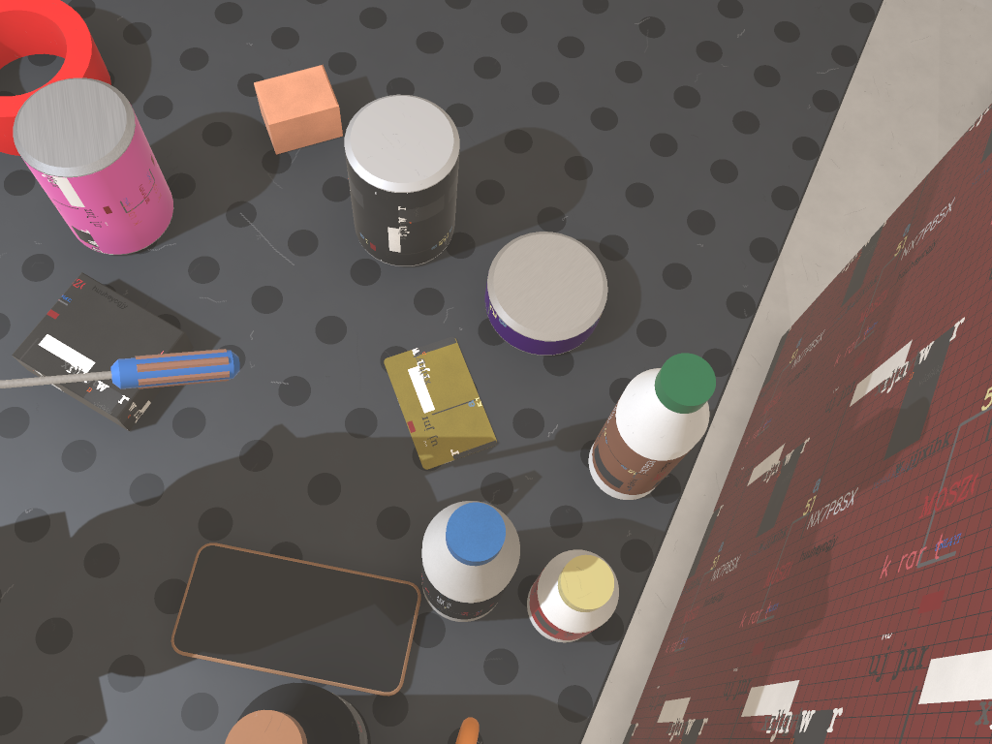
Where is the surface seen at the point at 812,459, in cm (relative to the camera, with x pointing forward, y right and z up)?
(95.1, 31.4, -8.7)

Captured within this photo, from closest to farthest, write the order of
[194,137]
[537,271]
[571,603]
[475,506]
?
[475,506] → [571,603] → [537,271] → [194,137]

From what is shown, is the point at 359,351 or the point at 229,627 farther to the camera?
the point at 359,351

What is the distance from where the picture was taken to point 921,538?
609mm

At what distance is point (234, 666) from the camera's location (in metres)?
0.593

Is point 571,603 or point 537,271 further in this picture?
point 537,271

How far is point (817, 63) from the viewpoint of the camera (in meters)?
0.798

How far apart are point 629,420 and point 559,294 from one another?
0.148 metres

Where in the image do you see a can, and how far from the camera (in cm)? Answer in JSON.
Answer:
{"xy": [545, 293], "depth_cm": 66.4}

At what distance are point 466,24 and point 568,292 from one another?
0.883 ft

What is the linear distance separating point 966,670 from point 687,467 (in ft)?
0.738

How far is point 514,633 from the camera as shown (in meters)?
0.614

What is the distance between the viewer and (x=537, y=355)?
68.5 cm

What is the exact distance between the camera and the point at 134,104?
0.735 m

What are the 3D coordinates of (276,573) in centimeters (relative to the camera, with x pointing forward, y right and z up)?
(60.9, -14.0, -12.8)

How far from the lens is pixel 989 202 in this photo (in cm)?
78.0

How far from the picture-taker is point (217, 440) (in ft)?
2.117

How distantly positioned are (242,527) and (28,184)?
0.308 m
